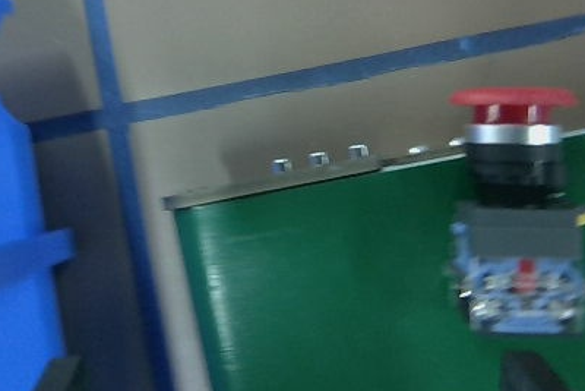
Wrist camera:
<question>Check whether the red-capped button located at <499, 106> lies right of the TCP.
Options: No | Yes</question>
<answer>Yes</answer>
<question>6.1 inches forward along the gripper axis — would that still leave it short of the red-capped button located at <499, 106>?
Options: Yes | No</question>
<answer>No</answer>
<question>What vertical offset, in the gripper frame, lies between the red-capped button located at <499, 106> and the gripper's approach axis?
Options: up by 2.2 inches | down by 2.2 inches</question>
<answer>up by 2.2 inches</answer>
